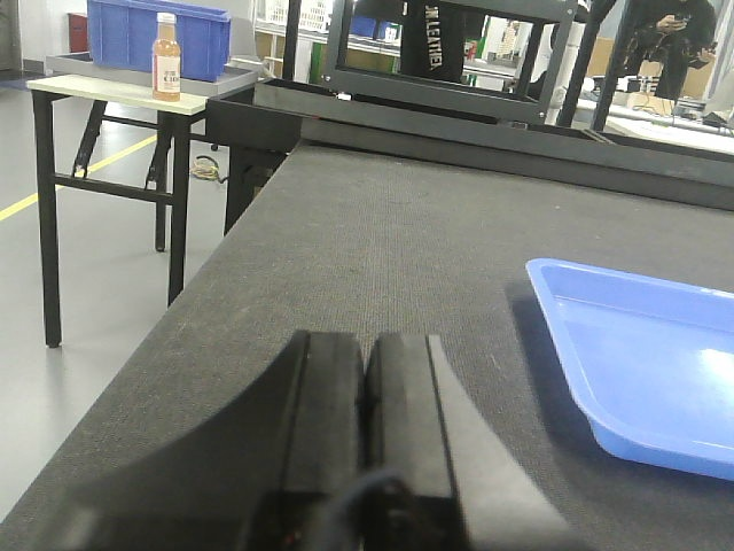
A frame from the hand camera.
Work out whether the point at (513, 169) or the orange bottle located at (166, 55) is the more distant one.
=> the orange bottle located at (166, 55)
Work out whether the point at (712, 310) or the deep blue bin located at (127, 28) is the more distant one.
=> the deep blue bin located at (127, 28)
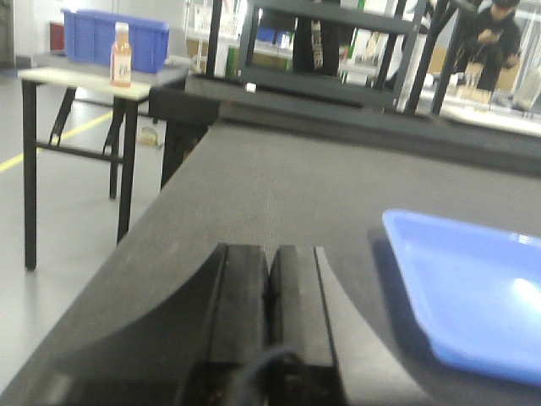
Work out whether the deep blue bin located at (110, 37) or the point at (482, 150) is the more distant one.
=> the deep blue bin located at (110, 37)
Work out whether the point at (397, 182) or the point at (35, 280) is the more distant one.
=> the point at (35, 280)
